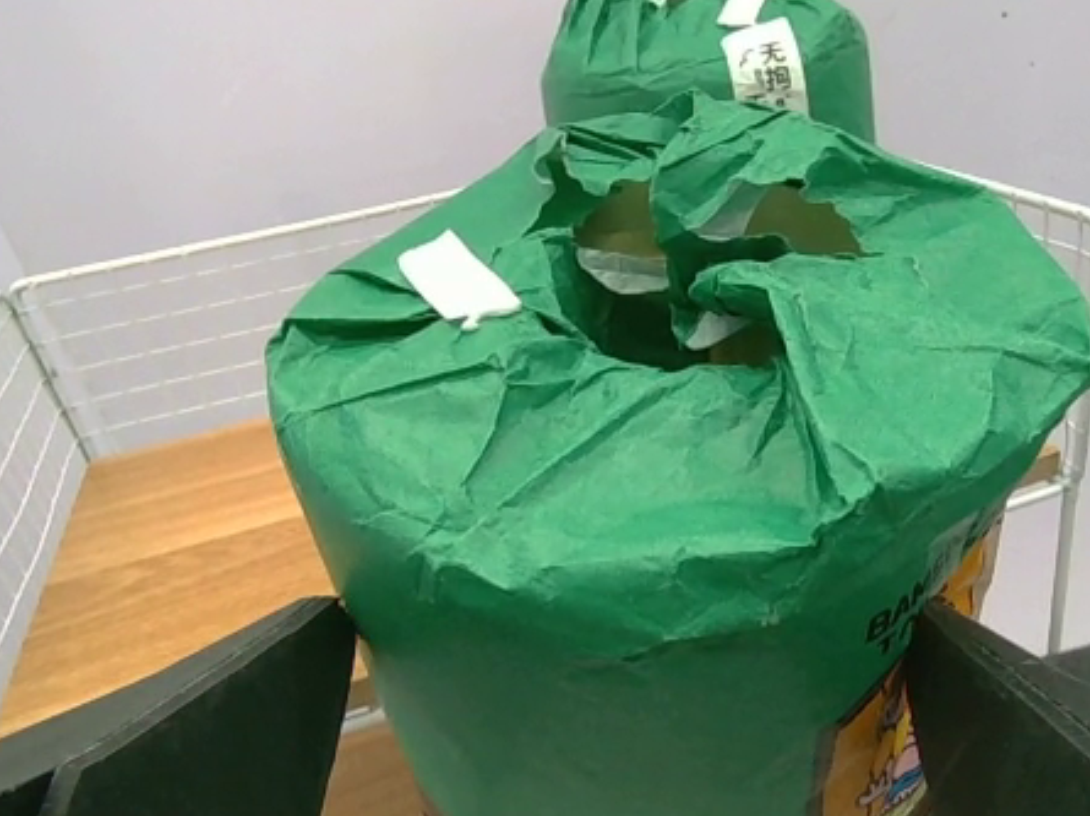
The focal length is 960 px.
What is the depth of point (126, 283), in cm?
35.2
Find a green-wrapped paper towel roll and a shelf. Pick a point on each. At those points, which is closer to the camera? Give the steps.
Green-wrapped paper towel roll: at (674, 525), depth ≈ 9.6 cm
Shelf: at (138, 574), depth ≈ 28.3 cm
Compare the depths: 9.6 < 28.3
Closer to the camera: green-wrapped paper towel roll
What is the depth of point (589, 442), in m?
0.10
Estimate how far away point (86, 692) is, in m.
0.24
